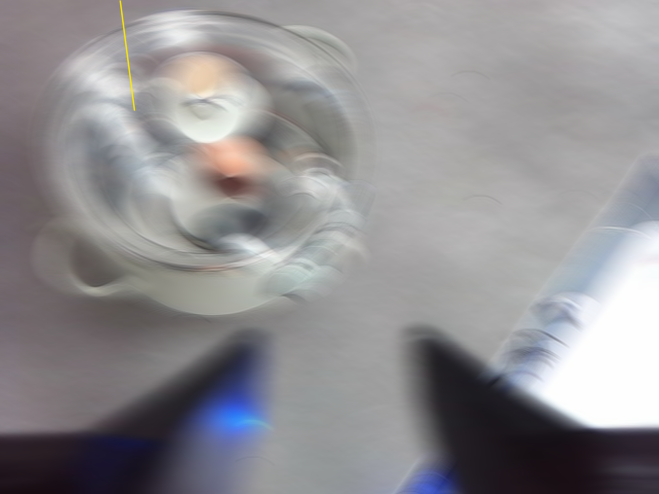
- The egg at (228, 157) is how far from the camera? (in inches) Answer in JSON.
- {"result_in": 15.4}
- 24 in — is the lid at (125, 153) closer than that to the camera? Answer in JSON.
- {"result": true}
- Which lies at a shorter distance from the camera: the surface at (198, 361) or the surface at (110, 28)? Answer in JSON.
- {"result": "surface at (198, 361)"}
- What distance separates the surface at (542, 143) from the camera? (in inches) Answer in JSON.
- {"result_in": 23.1}
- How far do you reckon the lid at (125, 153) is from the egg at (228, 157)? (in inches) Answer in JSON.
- {"result_in": 4.0}
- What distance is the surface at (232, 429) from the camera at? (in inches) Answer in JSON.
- {"result_in": 4.1}
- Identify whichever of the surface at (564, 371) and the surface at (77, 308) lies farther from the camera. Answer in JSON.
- {"result": "surface at (564, 371)"}
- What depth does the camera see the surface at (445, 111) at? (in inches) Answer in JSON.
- {"result_in": 23.1}
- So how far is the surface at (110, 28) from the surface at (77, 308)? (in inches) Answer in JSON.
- {"result_in": 13.6}
